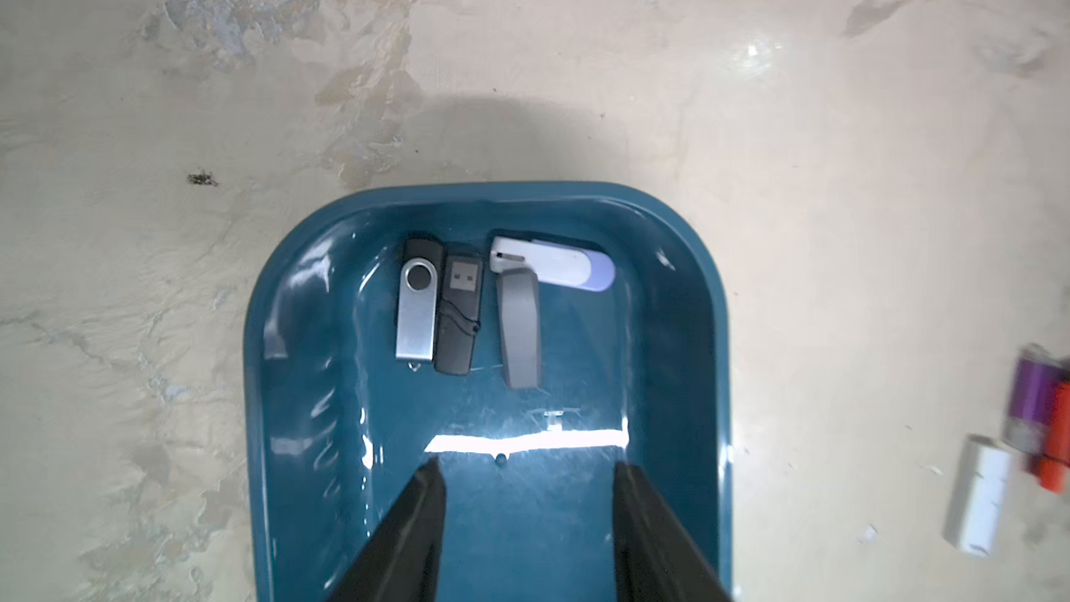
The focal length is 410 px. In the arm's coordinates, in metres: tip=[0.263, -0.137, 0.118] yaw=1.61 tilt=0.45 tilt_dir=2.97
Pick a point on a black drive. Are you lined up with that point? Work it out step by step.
Black drive: at (458, 315)
Going straight down, the gripper lands at: (514, 360)
Gap right in the image ≈ -0.025 m
Gap up in the image ≈ 0.020 m
Image right, in the arm's axes = (cos(yaw), sin(yaw)) = (cos(1.61), sin(1.61)) = (-0.039, 0.999)
Image up, in the arm's axes = (-sin(yaw), cos(yaw)) = (-0.999, -0.039)
Move = gap right × image right + gap up × image up = -0.025 × (-0.039, 0.999) + 0.020 × (-0.999, -0.039) = (-0.019, -0.026) m
New position = tip + move = (0.263, -0.137) + (-0.019, -0.026) = (0.244, -0.163) m
Distance to move = √((-0.019)² + (-0.026)²) = 0.032 m
Lined up (within 0.02 m)? 0.032 ≥ 0.02, so no
